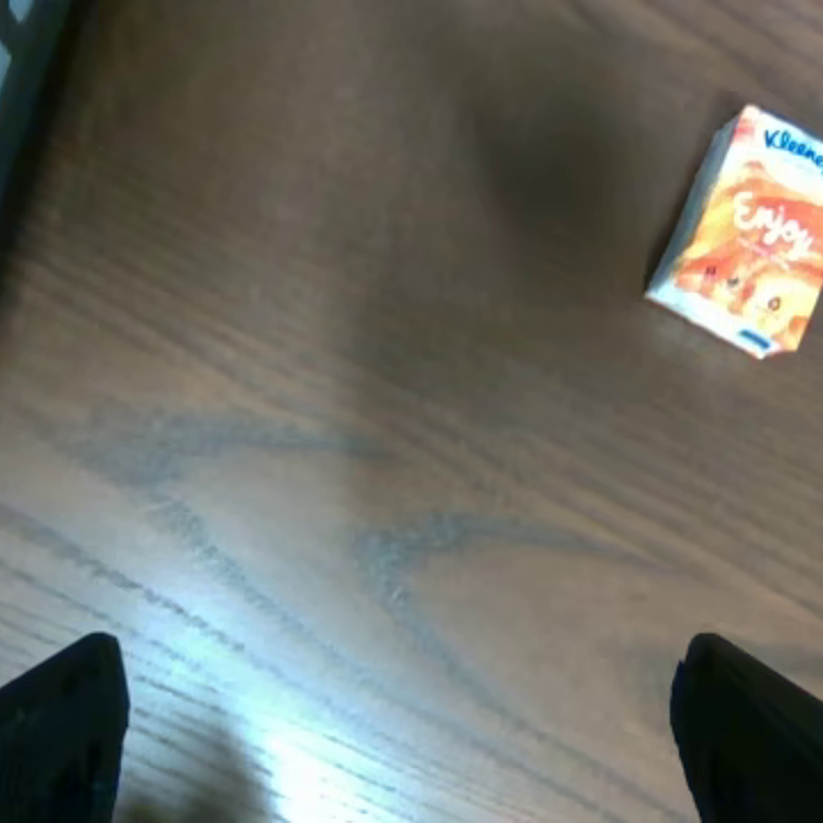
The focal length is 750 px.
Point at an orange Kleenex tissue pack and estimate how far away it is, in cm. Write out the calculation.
Position in the image: (780, 184)
Opposite edges: (716, 334), (804, 133)
Span in the image = sqrt((804 - 716)**2 + (334 - 133)**2) = 219 px
Real span ~ 7.5 cm
Distance = focal length * real span / span in the image = 750 * 7.5 / 219 = 25.7 cm
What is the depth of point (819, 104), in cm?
28.8
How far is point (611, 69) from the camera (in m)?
0.28
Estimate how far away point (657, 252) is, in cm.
27.9
